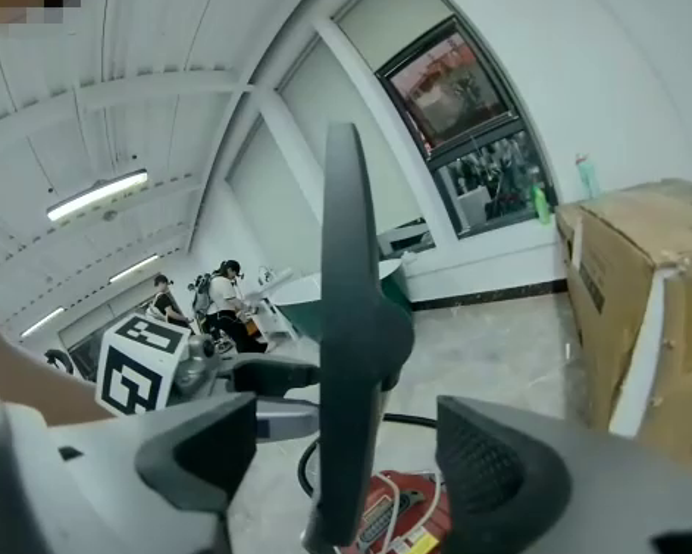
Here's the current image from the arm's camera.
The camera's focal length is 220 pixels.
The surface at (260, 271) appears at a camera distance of 3.172 meters.
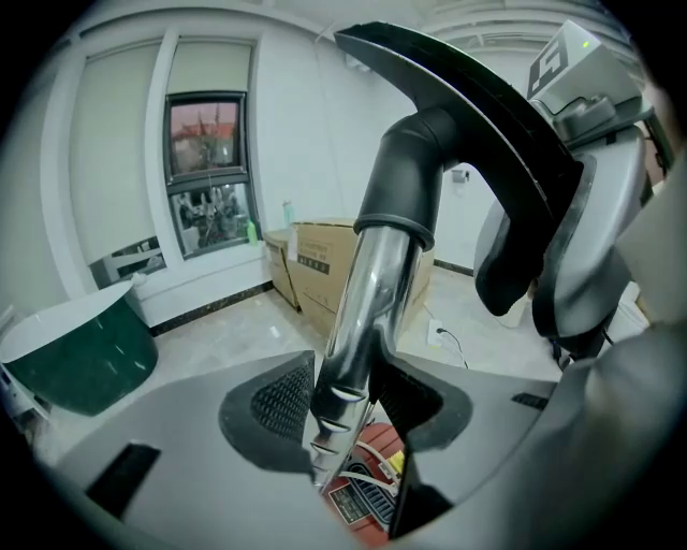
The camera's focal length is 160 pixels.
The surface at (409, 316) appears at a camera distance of 0.917 meters.
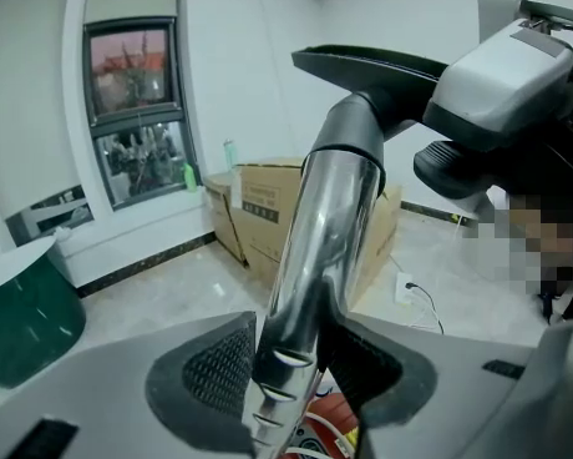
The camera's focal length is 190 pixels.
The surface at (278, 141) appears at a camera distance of 1.579 meters.
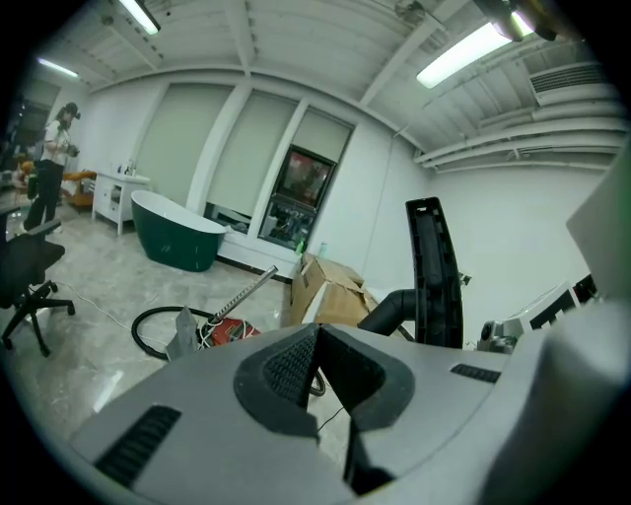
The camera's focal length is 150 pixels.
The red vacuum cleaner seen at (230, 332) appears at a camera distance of 0.518 meters.
